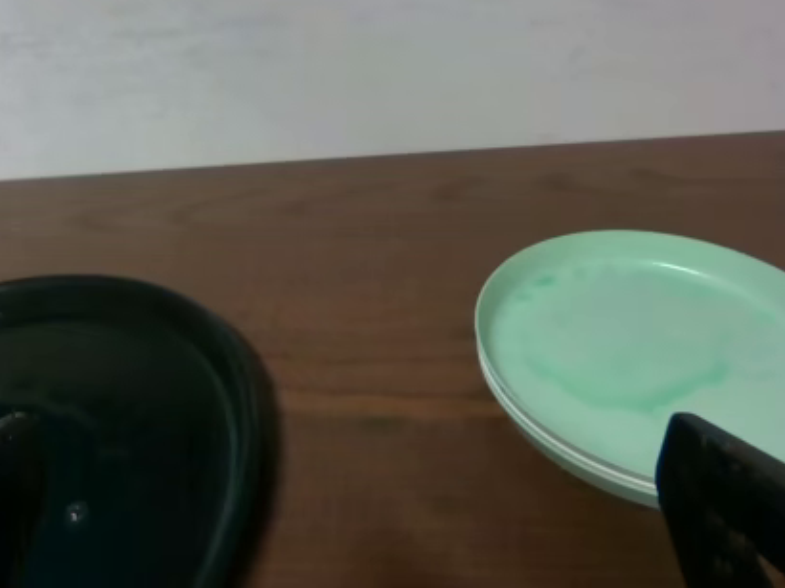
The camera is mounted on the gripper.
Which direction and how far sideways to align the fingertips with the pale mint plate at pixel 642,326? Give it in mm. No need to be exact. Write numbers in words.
one hundred sixty-six millimetres to the right

